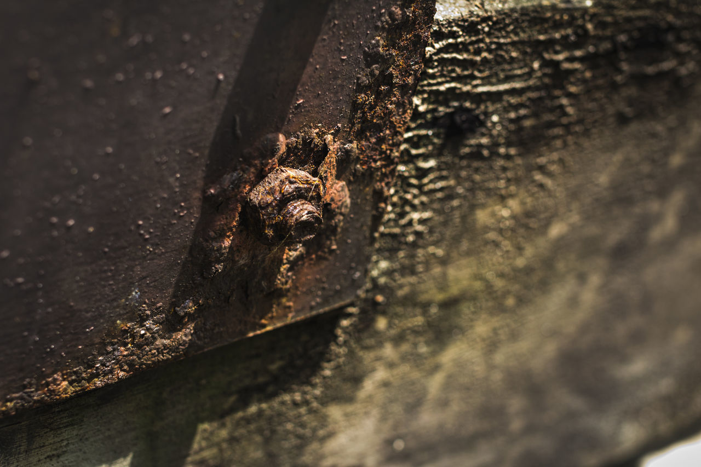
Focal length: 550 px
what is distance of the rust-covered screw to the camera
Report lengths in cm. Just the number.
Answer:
14.4
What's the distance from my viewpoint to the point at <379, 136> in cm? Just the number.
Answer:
16.9
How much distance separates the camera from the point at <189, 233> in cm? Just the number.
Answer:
14.2
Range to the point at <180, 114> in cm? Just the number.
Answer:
12.6
